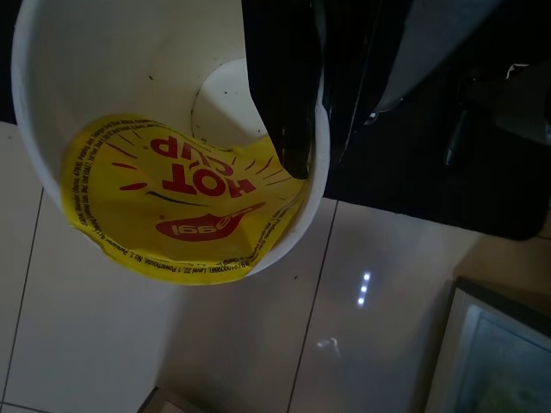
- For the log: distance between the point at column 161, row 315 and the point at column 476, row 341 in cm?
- about 58.8 cm
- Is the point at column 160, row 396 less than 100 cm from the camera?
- yes
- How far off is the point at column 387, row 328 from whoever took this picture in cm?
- about 68.3 cm
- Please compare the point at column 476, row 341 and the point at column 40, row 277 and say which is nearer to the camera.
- the point at column 476, row 341
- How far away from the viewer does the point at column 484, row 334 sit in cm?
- about 58.3 cm
